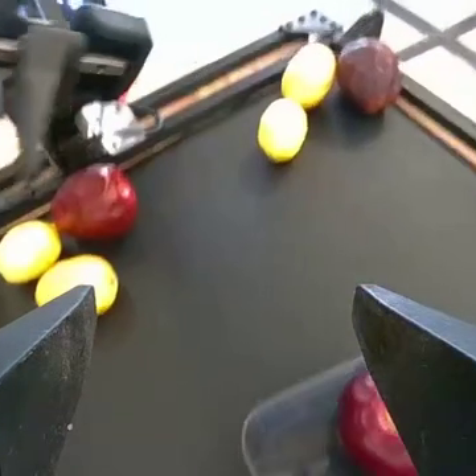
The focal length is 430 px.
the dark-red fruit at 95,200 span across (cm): 8
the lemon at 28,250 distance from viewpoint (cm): 43
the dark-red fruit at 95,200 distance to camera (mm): 421
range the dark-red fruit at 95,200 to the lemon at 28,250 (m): 0.09
